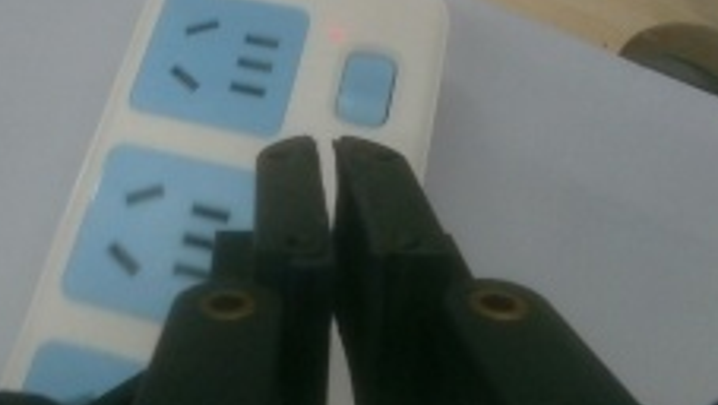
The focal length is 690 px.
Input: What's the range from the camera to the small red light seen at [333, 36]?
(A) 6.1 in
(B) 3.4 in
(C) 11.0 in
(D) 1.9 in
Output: A
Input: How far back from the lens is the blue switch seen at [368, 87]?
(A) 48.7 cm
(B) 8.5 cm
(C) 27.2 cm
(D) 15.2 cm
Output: D
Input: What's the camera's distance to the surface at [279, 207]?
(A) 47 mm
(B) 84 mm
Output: B
